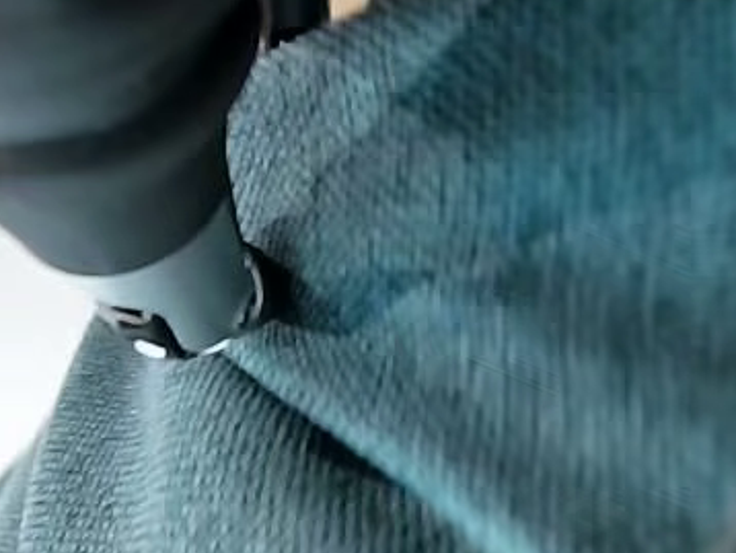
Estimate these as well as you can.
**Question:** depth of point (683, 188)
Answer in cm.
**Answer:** 10.1 centimeters

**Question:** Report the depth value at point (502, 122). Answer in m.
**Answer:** 0.105 meters

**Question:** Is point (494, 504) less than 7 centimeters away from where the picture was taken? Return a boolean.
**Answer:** false

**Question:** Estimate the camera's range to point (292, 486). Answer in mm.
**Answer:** 103 millimeters

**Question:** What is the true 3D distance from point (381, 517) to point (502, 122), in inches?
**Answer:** 2.5 inches

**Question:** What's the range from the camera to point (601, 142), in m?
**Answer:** 0.103 meters

